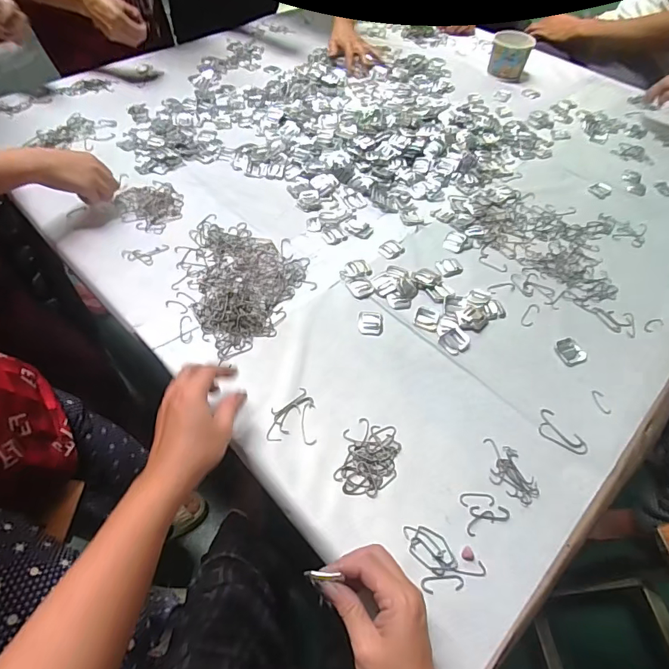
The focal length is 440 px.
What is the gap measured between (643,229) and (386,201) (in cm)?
41.9

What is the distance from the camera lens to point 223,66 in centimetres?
104.2

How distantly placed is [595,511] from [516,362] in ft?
0.600

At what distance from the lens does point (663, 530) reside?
601mm

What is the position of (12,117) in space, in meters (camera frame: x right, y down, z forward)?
(-0.633, -0.427, 0.872)

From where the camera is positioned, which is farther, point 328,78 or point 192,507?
point 192,507

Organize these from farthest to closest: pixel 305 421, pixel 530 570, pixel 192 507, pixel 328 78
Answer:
pixel 192 507, pixel 328 78, pixel 305 421, pixel 530 570

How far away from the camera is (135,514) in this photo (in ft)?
1.107

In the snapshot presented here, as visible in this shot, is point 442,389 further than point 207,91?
No

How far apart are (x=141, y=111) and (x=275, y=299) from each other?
1.935 ft

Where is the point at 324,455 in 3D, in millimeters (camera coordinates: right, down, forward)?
(-11, 127, 467)

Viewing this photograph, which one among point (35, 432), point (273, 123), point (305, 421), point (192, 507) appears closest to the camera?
point (305, 421)

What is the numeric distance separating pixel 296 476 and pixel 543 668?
92.7 cm

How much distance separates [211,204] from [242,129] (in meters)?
0.244

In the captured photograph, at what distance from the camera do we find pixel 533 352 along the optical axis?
22.20 inches

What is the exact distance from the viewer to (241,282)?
608 mm

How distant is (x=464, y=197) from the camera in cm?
75.0

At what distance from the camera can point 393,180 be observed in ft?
2.507

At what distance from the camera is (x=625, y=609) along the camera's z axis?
1134mm

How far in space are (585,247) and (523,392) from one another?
30.9 centimetres

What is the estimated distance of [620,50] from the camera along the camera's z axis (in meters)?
1.216

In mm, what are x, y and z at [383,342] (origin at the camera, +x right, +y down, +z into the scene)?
(62, 10, 563)

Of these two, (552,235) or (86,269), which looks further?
(552,235)
